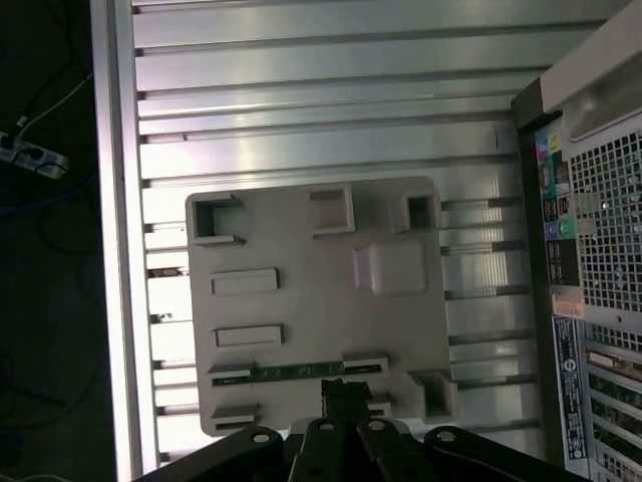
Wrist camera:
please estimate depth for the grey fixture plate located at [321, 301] 34.2 cm
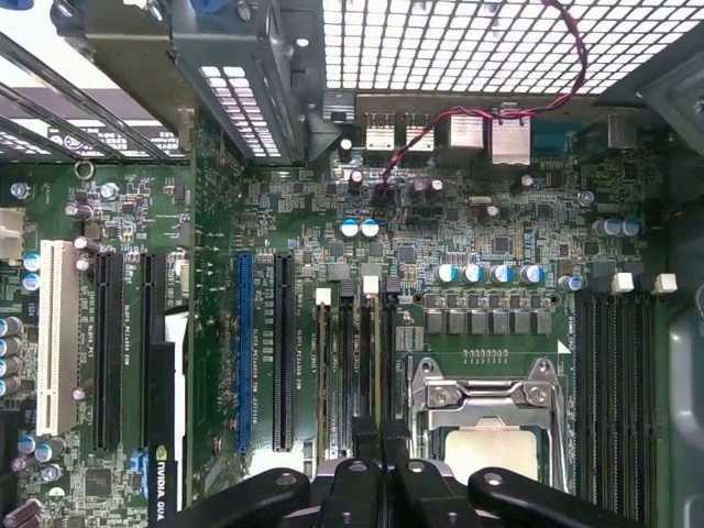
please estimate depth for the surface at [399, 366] 20.7 cm
